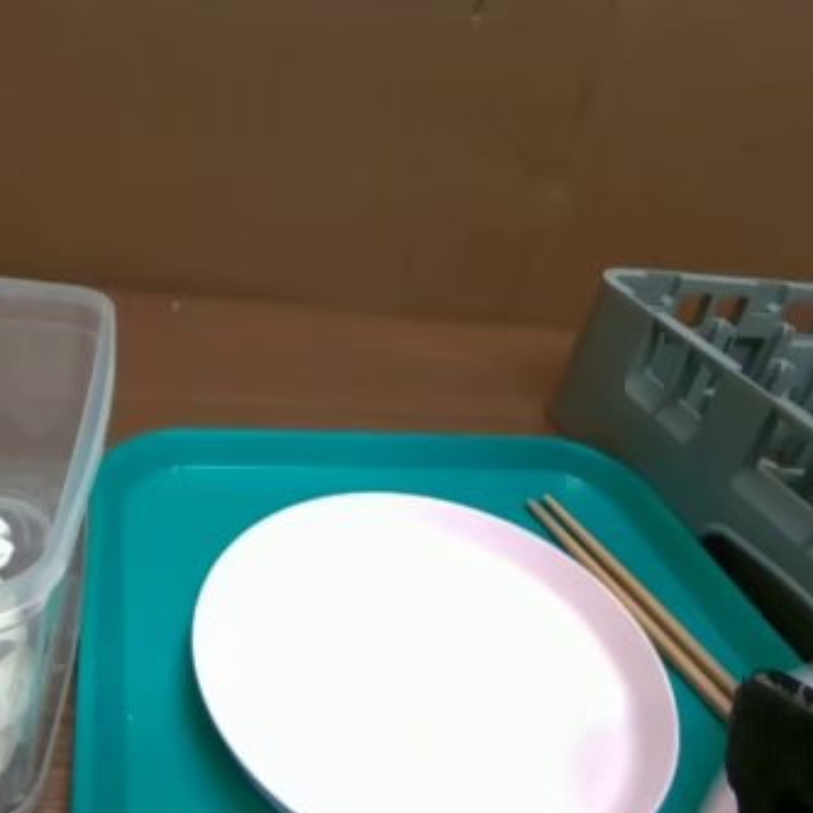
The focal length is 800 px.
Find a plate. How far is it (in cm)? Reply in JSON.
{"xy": [435, 689], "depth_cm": 30.9}
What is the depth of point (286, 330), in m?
0.58
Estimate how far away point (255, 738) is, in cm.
27.3
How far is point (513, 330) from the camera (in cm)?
65.9
